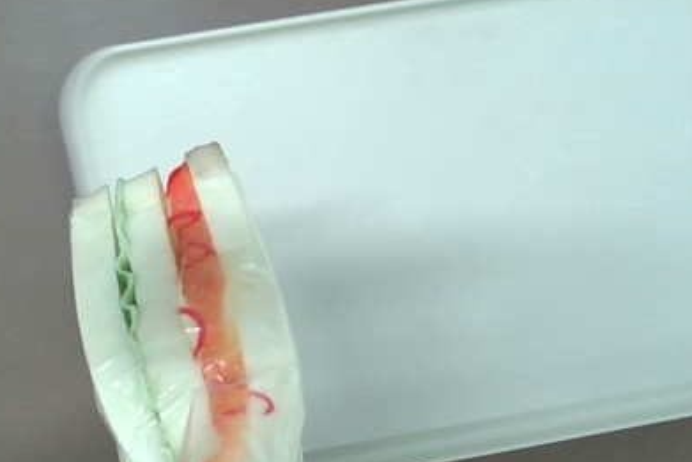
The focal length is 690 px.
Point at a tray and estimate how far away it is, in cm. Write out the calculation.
Pixel: (524, 213)
Edge pixels: (404, 0), (477, 456)
Size in pixels = √((477 - 404)² + (456 - 0)²) = 462 px
Real size ≈ 27.0 cm
Distance = focal length × real size / size in pixels = 690 × 27.0 / 462 = 40.3 cm
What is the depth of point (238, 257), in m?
0.16
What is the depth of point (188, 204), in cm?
17.0
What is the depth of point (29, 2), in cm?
35.0
